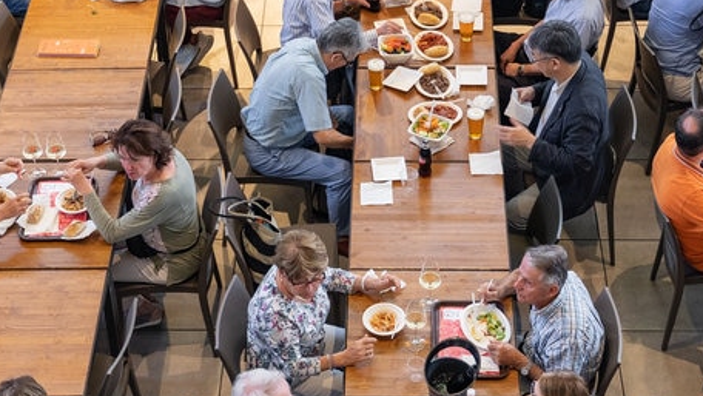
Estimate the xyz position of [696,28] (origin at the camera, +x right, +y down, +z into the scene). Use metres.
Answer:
(2.07, -1.02, 7.98)

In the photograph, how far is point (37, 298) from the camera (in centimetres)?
660

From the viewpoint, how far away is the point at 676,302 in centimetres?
732

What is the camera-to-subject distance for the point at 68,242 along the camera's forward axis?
22.5 feet

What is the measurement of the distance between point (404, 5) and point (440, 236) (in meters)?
2.16

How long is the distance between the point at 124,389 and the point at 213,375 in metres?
0.81

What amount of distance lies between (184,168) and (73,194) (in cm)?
61

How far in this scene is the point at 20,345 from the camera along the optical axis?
6.36 m

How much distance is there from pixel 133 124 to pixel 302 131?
4.10ft

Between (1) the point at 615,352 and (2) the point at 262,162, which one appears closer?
(1) the point at 615,352

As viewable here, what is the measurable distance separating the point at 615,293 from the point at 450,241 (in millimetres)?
1593

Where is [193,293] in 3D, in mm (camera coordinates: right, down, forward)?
(-925, 558, 7896)

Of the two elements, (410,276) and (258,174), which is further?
(258,174)

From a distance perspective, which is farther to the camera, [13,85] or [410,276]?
[13,85]

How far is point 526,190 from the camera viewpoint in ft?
25.2

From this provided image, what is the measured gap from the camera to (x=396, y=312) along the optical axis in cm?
640

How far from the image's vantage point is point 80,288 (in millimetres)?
6639

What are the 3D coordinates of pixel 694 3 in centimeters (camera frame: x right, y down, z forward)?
(204, -115, 787)

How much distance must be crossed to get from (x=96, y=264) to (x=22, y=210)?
55cm

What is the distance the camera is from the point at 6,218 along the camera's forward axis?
6.94m

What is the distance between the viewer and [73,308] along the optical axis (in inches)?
258
